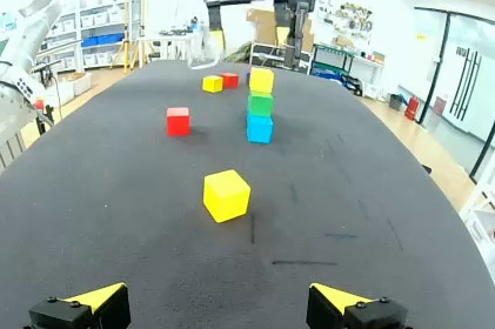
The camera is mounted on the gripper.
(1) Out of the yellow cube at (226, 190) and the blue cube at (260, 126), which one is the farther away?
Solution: Of the yellow cube at (226, 190) and the blue cube at (260, 126), the more distant from the viewpoint is the blue cube.
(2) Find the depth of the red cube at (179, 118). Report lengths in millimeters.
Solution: Seen from the camera, the red cube at (179, 118) lies at a depth of 319 mm.
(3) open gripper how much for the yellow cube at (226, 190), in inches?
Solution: Edge to edge, the yellow cube at (226, 190) spans 1.7 in.
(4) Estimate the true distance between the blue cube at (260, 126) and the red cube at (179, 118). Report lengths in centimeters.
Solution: The actual distance between the blue cube at (260, 126) and the red cube at (179, 118) is close to 11.0 cm.
